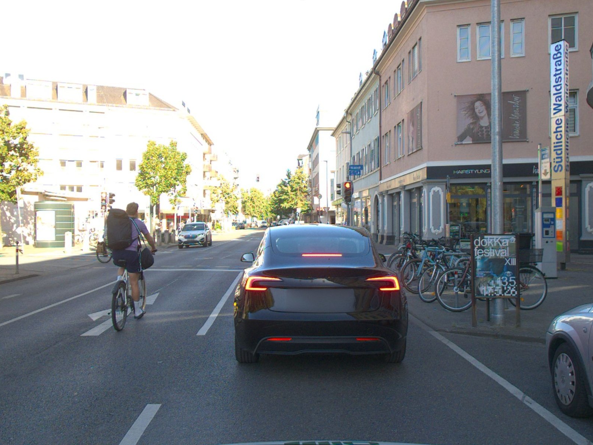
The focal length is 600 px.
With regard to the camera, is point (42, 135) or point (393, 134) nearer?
point (393, 134)

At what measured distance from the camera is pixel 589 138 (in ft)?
82.7

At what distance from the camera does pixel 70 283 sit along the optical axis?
1593cm

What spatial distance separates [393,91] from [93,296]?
2659 centimetres

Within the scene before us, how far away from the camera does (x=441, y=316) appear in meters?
9.44

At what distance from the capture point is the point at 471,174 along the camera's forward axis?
26.7 m

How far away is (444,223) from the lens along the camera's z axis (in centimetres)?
2707

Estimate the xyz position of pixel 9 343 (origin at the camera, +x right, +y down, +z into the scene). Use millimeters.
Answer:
(-3652, 1473, 7657)

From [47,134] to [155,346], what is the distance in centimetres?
7767

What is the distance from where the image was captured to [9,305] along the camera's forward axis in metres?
11.9

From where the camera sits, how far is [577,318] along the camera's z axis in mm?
4823

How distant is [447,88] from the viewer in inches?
1066

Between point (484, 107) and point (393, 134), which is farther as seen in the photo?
point (393, 134)

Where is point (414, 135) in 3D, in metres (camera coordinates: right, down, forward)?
(5.93, -4.16, 29.84)

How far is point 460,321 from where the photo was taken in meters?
8.98

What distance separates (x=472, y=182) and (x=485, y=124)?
2.50m

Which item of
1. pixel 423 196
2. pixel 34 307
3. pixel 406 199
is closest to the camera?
pixel 34 307

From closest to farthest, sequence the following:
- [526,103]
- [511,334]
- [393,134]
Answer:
[511,334] < [526,103] < [393,134]

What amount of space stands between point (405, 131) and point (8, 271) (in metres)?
20.7

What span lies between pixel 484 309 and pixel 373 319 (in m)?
4.99

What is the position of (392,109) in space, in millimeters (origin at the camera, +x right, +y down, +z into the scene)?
(5723, -6460, 35701)

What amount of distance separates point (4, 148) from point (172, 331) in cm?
2829

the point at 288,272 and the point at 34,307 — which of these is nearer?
the point at 288,272
